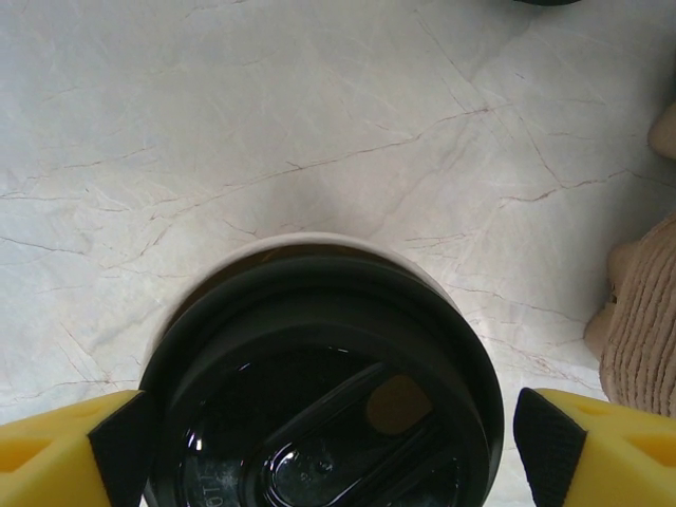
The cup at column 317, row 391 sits 8.9 cm from the camera.
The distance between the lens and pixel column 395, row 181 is 20.7 cm.
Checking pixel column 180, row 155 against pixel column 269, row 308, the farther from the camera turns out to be pixel column 180, row 155.
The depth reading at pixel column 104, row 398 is 8.4 cm.
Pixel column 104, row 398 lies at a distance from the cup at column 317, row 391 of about 4.4 cm.
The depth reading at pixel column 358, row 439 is 9.1 cm.
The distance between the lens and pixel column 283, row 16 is 19.1 cm.
